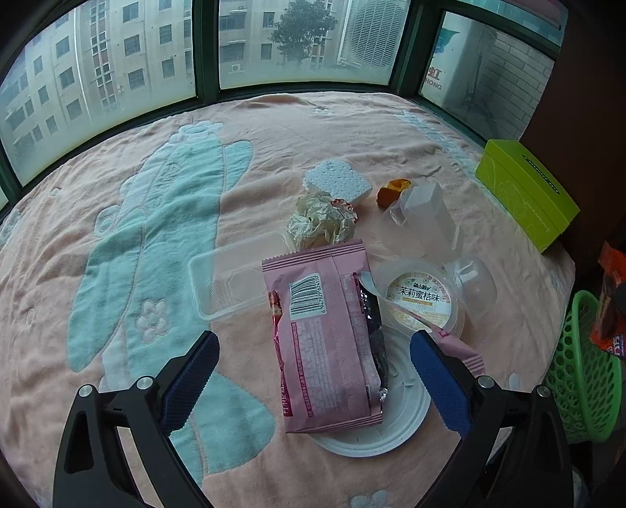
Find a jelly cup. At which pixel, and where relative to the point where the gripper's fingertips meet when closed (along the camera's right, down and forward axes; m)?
(421, 299), offset (0.087, -0.008, 0.047)

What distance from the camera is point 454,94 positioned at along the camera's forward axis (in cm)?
68.3

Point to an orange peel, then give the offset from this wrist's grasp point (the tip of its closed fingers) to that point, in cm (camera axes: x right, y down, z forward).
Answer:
[393,190], offset (8.6, -11.6, 10.7)

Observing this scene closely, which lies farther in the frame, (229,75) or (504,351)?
(229,75)

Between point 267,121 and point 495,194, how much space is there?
17.41 inches

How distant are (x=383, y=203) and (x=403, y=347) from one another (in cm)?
16.4

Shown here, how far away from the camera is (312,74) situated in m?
0.510

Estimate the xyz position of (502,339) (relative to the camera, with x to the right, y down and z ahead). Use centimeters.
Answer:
(20.1, 7.8, 18.7)

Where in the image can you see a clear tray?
(222, 281)

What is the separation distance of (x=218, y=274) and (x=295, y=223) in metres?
0.081

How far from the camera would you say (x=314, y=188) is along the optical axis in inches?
9.55

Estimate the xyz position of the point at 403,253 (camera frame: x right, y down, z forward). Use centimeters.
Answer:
(9.4, -1.3, 23.6)

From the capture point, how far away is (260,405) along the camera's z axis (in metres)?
0.147

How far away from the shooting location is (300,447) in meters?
0.132

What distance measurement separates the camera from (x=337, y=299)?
14.7 centimetres

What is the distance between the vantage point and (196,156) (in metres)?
0.298

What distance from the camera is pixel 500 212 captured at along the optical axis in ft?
1.029

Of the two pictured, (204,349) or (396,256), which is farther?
(396,256)

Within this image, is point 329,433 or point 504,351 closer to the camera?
point 329,433

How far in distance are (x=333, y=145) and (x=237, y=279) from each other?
261mm

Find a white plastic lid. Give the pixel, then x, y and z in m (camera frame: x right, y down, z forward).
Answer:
(372, 434), at (0.042, 0.119, 0.136)

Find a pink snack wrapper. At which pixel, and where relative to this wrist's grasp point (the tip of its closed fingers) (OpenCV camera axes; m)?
(328, 344), offset (0.010, 0.010, 0.001)

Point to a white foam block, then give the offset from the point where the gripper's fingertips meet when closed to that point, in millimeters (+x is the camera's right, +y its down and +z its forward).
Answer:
[338, 181], offset (28, -126, 118)
